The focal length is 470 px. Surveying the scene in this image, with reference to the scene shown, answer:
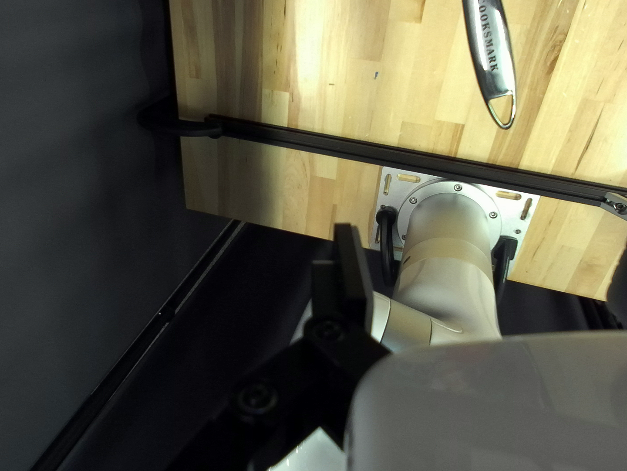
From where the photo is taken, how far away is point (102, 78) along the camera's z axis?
22.61 inches

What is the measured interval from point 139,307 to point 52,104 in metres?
0.382

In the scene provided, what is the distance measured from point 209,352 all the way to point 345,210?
0.390m

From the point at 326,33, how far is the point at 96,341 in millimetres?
532

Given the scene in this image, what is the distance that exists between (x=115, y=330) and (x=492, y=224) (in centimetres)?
57.4

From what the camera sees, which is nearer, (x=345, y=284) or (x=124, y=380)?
(x=345, y=284)

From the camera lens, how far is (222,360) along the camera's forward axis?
0.816 metres

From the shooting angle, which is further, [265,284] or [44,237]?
[265,284]

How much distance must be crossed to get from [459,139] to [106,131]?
0.446 m

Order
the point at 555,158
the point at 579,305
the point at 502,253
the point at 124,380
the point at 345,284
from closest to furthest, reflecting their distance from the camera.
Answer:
the point at 345,284, the point at 555,158, the point at 502,253, the point at 124,380, the point at 579,305

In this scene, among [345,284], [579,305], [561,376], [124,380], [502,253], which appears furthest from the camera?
[579,305]

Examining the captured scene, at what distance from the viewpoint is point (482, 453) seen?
0.202 ft

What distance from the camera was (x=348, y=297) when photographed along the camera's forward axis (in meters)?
0.109

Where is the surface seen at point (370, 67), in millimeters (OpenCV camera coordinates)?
(64, -189, 528)

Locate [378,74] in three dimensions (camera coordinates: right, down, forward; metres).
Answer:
(0.073, -0.182, 0.530)

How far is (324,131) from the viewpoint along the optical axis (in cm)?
58.2

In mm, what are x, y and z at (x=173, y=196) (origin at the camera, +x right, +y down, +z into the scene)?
(-249, -70, 812)

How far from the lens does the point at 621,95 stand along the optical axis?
48.0 cm

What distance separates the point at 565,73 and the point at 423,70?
141 mm

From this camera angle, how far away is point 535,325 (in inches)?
35.67

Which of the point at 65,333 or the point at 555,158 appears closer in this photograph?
the point at 555,158

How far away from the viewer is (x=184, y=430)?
70.8 cm

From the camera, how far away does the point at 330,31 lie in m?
0.520
